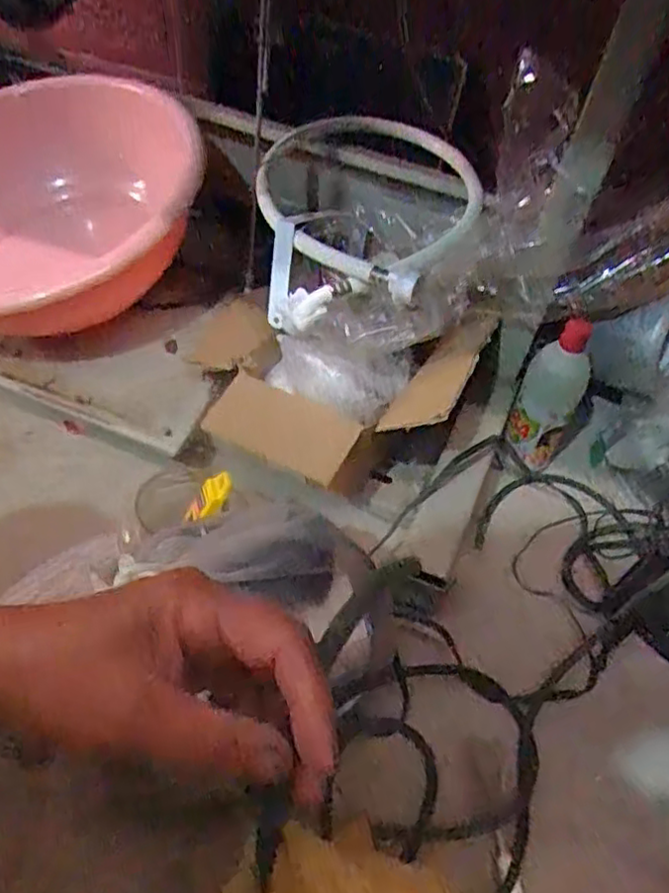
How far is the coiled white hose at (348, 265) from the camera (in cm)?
67.9
